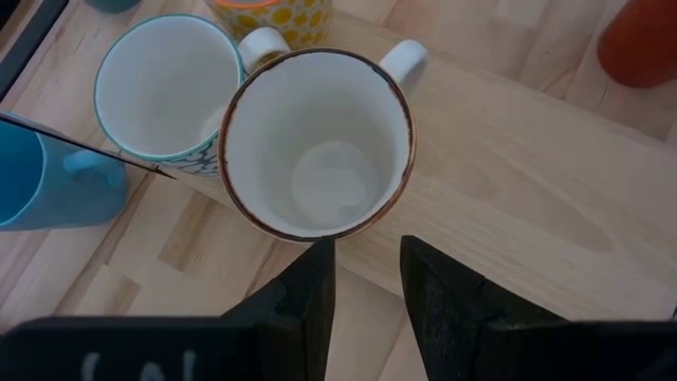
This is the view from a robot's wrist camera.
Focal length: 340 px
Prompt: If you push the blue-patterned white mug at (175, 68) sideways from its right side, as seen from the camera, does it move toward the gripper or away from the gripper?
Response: Away from the gripper

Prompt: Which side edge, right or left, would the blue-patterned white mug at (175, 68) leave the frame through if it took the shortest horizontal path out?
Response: Left

